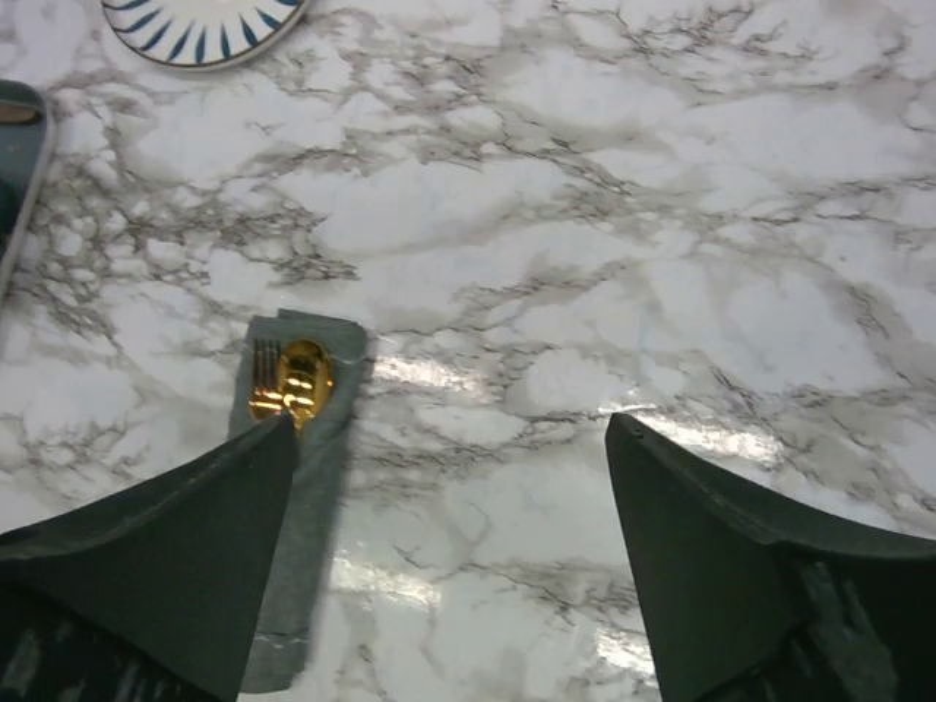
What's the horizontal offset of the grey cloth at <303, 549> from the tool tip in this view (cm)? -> left 10.6
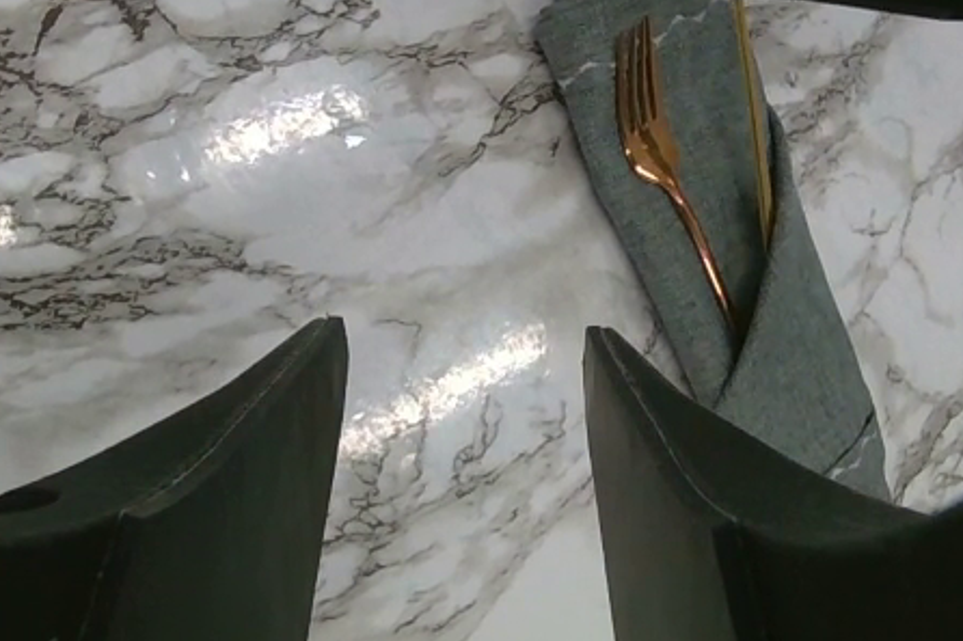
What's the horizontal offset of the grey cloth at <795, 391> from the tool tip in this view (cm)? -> right 12.4
